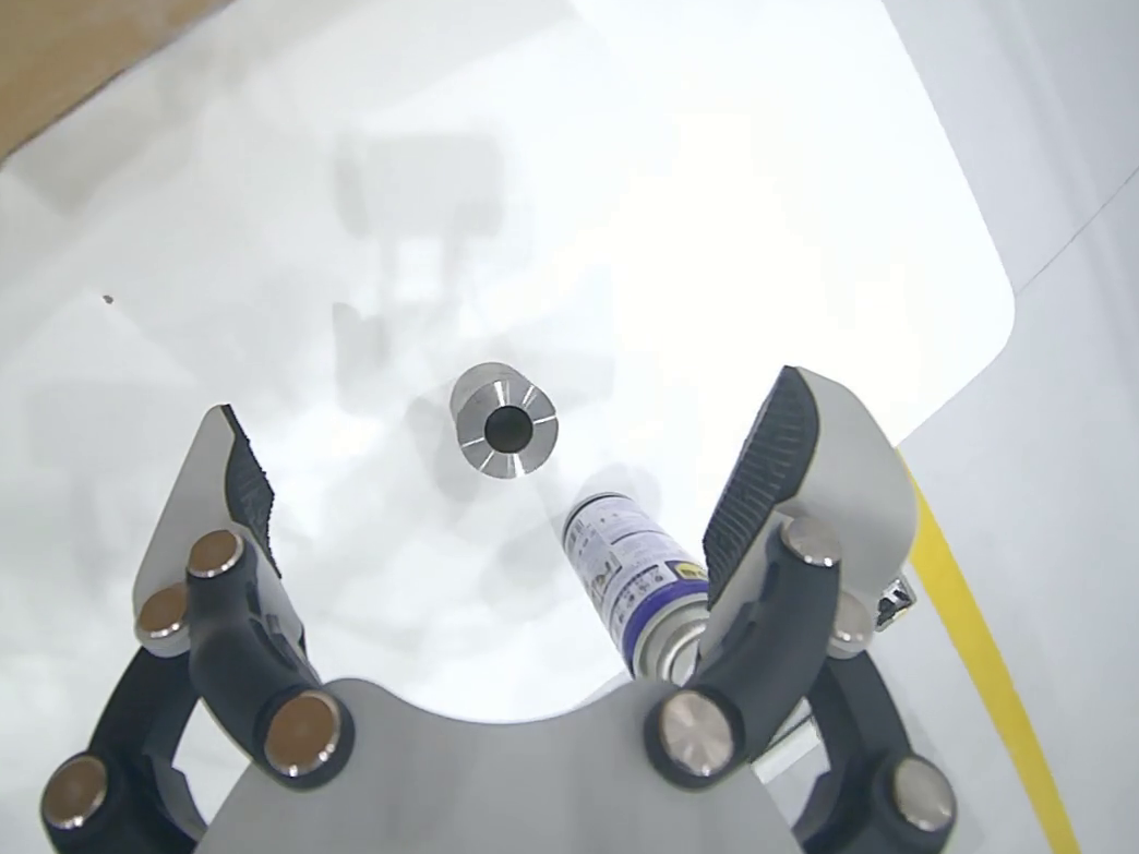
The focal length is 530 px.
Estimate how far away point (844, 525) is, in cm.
7.8
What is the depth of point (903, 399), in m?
0.281
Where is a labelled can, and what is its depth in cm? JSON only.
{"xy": [650, 592], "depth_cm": 18.4}
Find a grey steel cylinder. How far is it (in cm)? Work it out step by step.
Pixel: (504, 417)
Edge pixels: (456, 430), (553, 407)
Apparent size = sqrt((553 - 456)^2 + (430 - 407)^2) = 100 px
Real size: about 3.7 cm
Depth = focal length * real size / apparent size = 530 * 3.7 / 100 = 19.6 cm
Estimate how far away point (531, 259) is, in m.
0.238
